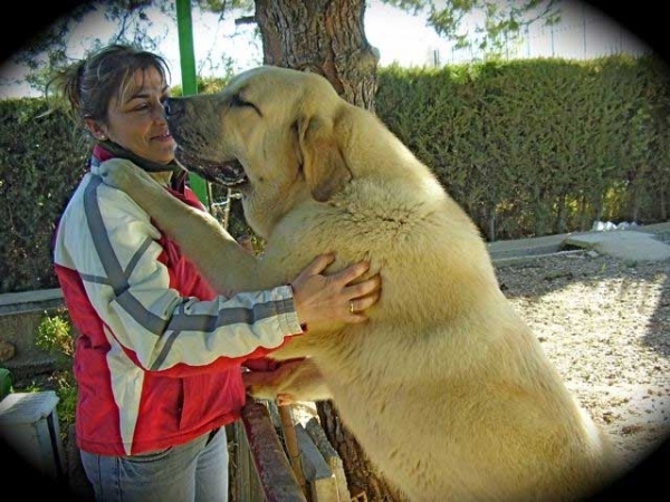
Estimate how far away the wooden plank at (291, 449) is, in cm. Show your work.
Edge pixels: (284, 404), (302, 492)
Physical size ≈ 40.3 cm
Apparent size = √((302 − 284)² + (492 − 404)²) = 90 px
Focal length ≈ 610 px
Depth = focal length × physical size ÷ apparent size = 610 × 40.3 ÷ 90 = 273.1 cm
